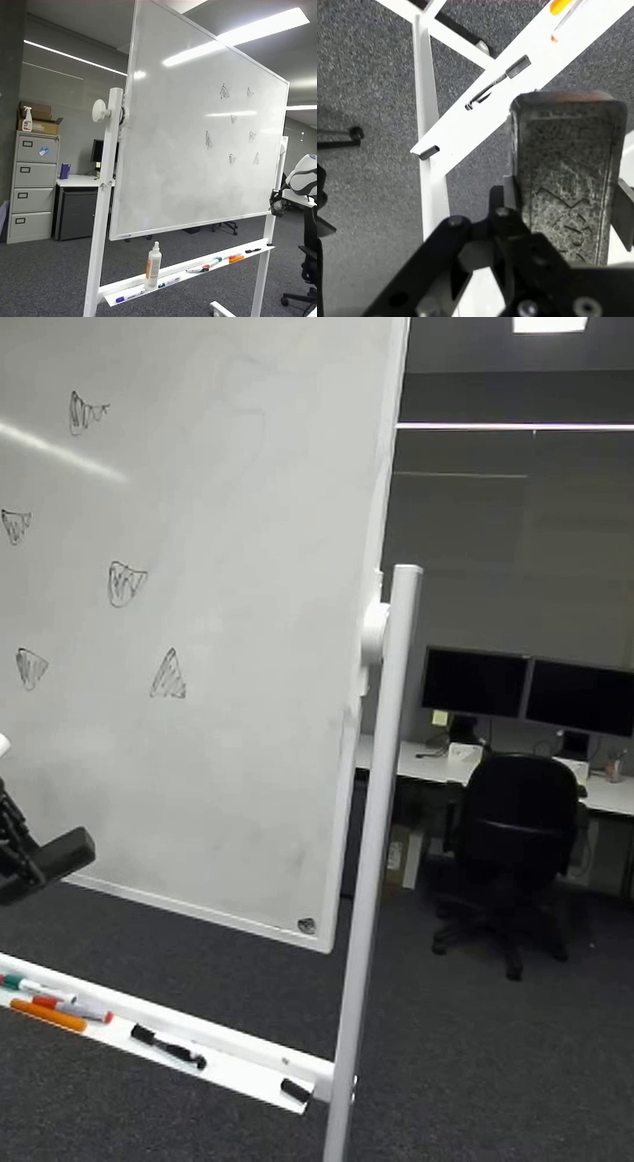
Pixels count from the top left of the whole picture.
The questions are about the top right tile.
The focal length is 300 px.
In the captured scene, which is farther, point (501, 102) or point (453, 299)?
point (501, 102)

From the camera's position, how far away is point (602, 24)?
430 millimetres

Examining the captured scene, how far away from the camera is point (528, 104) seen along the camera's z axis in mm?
141

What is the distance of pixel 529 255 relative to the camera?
94mm

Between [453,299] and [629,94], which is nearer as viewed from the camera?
[453,299]

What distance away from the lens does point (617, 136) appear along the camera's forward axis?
0.14 meters

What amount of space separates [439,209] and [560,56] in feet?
1.21

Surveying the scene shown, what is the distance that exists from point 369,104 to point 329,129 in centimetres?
26.0

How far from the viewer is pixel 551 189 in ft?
0.49

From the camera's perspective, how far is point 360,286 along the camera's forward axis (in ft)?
11.25

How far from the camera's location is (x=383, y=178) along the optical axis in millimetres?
1967

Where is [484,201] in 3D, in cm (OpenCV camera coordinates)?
(8.0, 34.3, 240.8)

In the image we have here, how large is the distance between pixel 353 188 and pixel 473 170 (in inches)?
30.53

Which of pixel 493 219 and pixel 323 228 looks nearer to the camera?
pixel 493 219

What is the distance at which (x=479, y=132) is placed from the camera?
1.898 ft

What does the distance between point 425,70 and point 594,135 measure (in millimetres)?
810

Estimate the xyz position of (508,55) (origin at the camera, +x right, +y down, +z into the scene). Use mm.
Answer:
(53, -162, 473)
